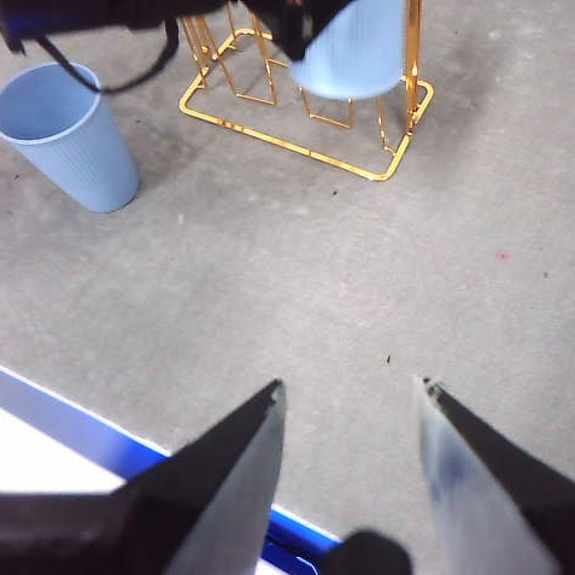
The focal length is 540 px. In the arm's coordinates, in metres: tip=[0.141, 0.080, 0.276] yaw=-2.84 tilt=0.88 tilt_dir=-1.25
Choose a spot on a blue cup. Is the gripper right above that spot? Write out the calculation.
Blue cup: at (53, 119)
Spot straight below the gripper: (363, 519)
Gap right in the image ≈ -0.257 m
Gap up in the image ≈ 0.298 m
Image right, in the arm's axes = (cos(yaw), sin(yaw)) = (cos(-2.84), sin(-2.84)) = (-0.955, -0.297)
Image up, in the arm's axes = (-sin(yaw), cos(yaw)) = (0.297, -0.955)
Move = gap right · image right + gap up · image up = -0.257 · (-0.955, -0.297) + 0.298 · (0.297, -0.955) = (0.334, -0.208) m
Target = tip + move = (0.141, 0.080) + (0.334, -0.208) = (0.475, -0.128) m
Distance to move = √(0.334² + (-0.208)²) = 0.393 m
Lined up (within 0.02 m)? 0.393 ≥ 0.02, so no
